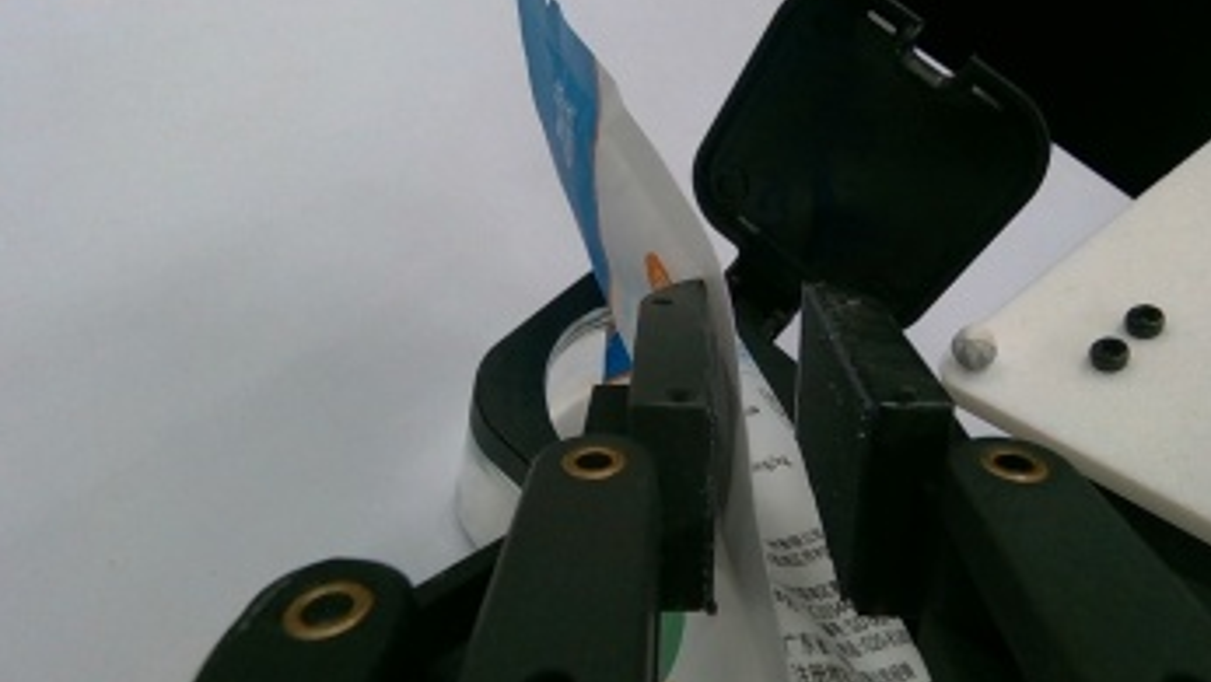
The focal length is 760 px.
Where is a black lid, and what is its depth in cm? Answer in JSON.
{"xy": [873, 159], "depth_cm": 18.3}
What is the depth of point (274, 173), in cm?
28.6
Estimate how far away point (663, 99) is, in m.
0.380
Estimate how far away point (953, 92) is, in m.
0.168
